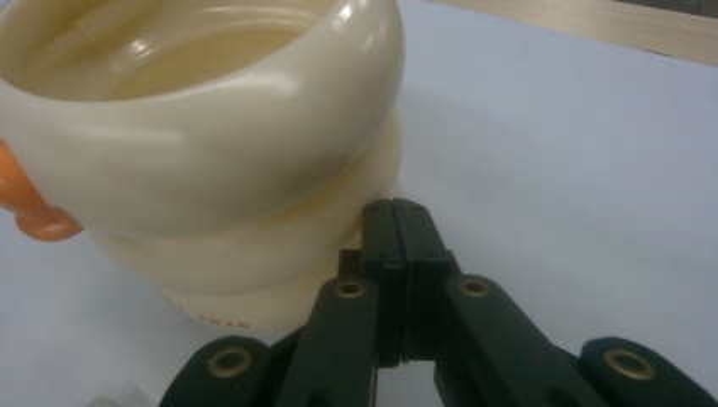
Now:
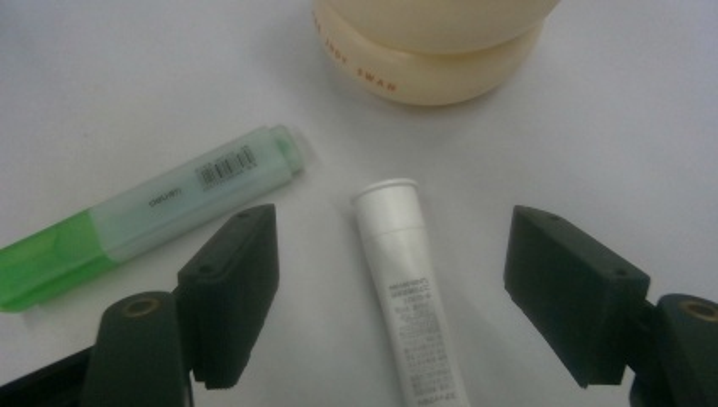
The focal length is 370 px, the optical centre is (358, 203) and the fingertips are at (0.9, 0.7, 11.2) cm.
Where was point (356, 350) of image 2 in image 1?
out of view
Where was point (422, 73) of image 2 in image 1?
[273, 302]
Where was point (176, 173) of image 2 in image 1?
out of view
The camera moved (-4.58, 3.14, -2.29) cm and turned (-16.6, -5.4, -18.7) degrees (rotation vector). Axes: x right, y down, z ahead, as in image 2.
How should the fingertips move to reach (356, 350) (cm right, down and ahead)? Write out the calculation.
In image 1: out of view, so can't triangulate
Estimated depth ≈ 13.6 cm
Right of the camera = (x - centre x) · depth / focal length = (356 - 358) · 13.6 / 370 = -0.1 cm
Down from the camera = (y - centre y) · depth / focal length = (350 - 203) · 13.6 / 370 = 5.4 cm
Offset = (right, down, depth) - fingertips = (-0.1, 5.4, 13.6) - (0.9, 0.7, 11.2) = (-1.0, 4.7, 2.4) cm
Is that point where the fingertips would close? no
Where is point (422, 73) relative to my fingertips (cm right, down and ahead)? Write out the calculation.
In image 1: (273, 302)
Lens distortion: small
Without the rotation = (273, 302) rotated by (16.6, 5.4, 18.7) degrees = (301, 168)
Shift in x = 301 - 422 = -121 px
Pixels from centre = 301 - 358 = -57 px
Depth = (focal length · move right - pixels from centre · move ahead) / shift = (370 · (-4.58) - (-57) · (-2.29)) / (-121) = (-1694.6 - 130.53) / (-121) = -1825.13 / (-121) = 15.1 cm
Right of the camera = (x - centre x) · depth / focal length = (422 - 358) · 15.1 / 370 = 2.6 cm
Down from the camera = (y - centre y) · depth / focal length = (73 - 203) · 15.1 / 370 = -5.3 cm
Offset = (right, down, depth) - fingertips = (2.6, -5.3, 15.1) - (0.9, 0.7, 11.2) = (1.7, -6.0, 3.9) cm
Is that point where the fingertips would close? no
